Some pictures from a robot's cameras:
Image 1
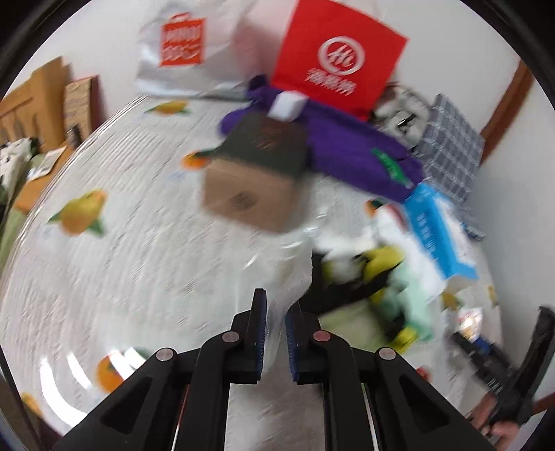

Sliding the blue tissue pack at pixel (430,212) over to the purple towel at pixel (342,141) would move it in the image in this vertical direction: up.
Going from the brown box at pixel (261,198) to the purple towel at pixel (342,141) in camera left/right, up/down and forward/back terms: 13.9 cm right, 15.2 cm up and 18.5 cm forward.
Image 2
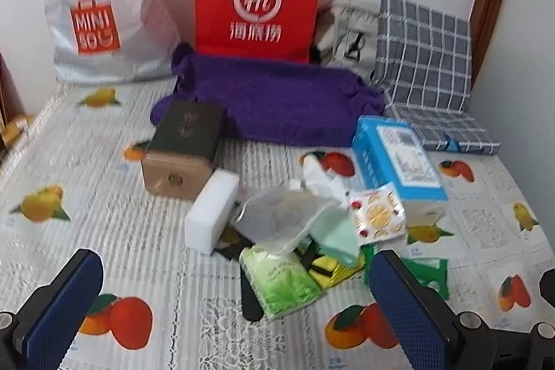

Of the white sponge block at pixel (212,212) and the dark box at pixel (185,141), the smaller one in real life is the white sponge block.
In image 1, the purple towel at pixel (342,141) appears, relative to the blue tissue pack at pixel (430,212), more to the left.
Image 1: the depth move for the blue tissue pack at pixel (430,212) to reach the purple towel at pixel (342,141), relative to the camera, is farther
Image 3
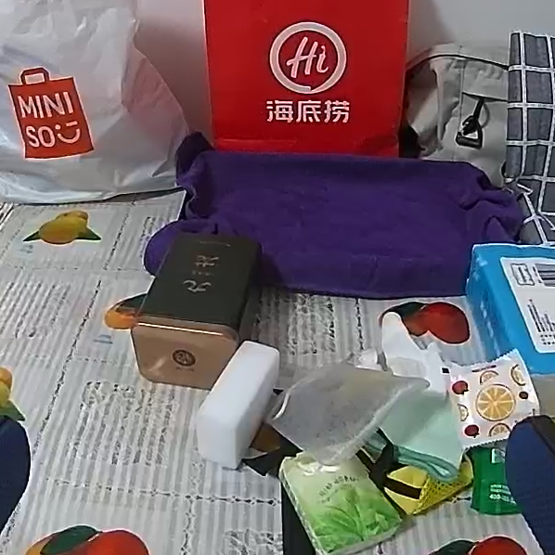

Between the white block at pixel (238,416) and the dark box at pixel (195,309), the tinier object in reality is the white block.
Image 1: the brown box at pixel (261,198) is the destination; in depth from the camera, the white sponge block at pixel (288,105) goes closer
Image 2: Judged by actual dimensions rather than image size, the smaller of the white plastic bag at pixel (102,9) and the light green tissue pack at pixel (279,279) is the light green tissue pack.
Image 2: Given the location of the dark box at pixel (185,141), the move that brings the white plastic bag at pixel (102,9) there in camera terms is 15.6 cm right, 22.0 cm down and 7.6 cm back.
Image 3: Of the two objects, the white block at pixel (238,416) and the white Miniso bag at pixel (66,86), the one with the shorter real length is the white block.
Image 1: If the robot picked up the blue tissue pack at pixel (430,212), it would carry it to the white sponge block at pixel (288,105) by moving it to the left in the frame.
